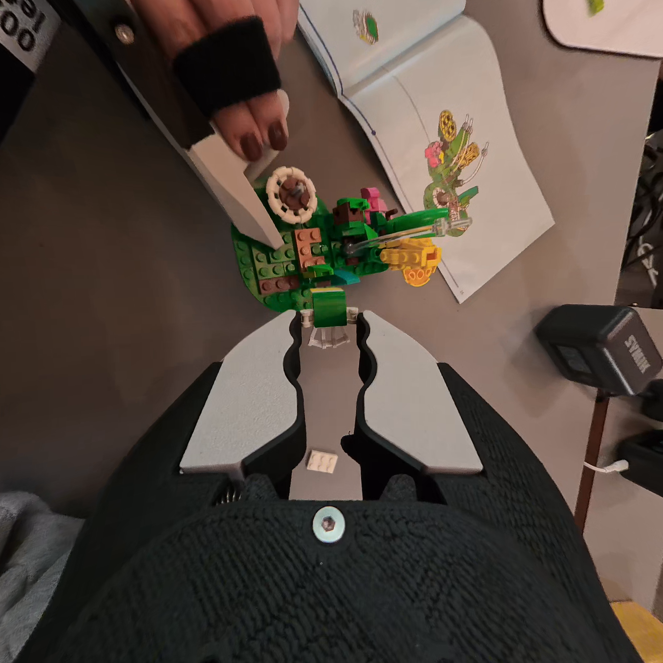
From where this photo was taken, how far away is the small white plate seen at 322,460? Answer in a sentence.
From where the picture was taken, the small white plate seen at 322,460 is about 240 millimetres away.

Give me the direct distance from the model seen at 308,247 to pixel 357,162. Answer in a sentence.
The Euclidean distance from the model seen at 308,247 to pixel 357,162 measures 107 millimetres.

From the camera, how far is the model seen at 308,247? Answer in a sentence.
The estimated depth of the model seen at 308,247 from the camera is 161 millimetres.

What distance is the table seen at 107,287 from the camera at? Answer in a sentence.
The table seen at 107,287 sits 191 millimetres from the camera.

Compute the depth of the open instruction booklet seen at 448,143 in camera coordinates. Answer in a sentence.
In this image, the depth of the open instruction booklet seen at 448,143 is roughly 229 millimetres.

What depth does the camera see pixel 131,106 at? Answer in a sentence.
The estimated depth of pixel 131,106 from the camera is 181 millimetres.

